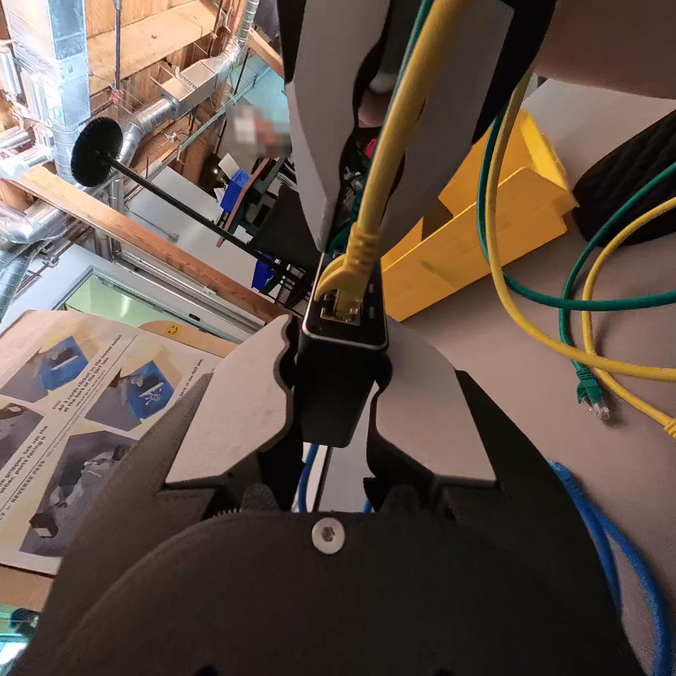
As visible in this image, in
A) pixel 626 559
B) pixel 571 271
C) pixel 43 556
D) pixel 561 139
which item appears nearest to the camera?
pixel 626 559

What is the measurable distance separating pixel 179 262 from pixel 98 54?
259.3cm

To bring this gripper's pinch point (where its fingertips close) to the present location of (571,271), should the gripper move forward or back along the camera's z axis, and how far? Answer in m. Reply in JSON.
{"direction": "forward", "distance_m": 0.124}

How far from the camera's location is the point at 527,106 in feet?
1.629

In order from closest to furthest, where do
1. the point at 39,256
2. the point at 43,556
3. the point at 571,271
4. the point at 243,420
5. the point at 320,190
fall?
the point at 243,420, the point at 320,190, the point at 571,271, the point at 43,556, the point at 39,256

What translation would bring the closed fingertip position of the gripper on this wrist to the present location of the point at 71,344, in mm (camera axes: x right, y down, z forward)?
(-379, 18, 259)

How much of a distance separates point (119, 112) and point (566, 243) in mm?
4982

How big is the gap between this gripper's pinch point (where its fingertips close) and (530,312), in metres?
0.251

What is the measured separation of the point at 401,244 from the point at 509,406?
0.401m

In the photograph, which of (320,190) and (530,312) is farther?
(530,312)

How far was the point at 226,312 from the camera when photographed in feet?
15.746

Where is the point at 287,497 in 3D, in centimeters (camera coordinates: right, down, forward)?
(-4.1, 12.7, 22.6)

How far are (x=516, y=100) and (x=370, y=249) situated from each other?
0.499 feet

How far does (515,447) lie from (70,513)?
45.1 cm

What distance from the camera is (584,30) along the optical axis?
16.2cm

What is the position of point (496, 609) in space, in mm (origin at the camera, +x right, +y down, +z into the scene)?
(23, 40, 42)

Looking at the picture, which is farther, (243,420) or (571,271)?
(571,271)

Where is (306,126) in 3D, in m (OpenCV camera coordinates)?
(-0.011, -0.071, 0.095)

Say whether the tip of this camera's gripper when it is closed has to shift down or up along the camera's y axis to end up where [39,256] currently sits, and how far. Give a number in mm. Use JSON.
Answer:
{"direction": "up", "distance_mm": 895}

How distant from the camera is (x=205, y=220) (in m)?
1.879

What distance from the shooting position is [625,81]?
183 millimetres

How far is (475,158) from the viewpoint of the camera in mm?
427

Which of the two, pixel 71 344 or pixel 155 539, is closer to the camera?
pixel 155 539

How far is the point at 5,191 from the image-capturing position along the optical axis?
2495mm

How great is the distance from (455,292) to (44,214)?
11.740 feet

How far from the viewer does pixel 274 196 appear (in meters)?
3.357

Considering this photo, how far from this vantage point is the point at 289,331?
11.5 cm
